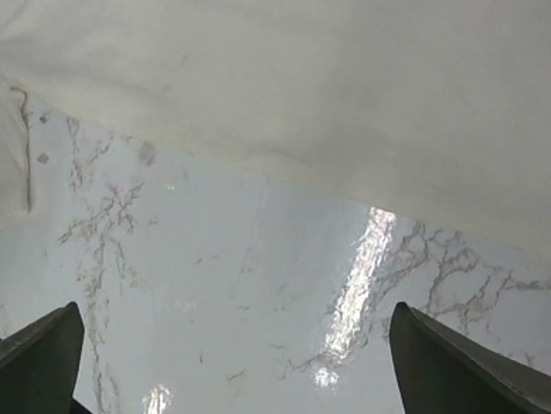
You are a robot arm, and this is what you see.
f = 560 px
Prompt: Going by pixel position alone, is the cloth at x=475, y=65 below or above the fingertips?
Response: Above

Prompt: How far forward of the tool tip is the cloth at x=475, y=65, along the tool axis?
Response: Approximately 0.103 m

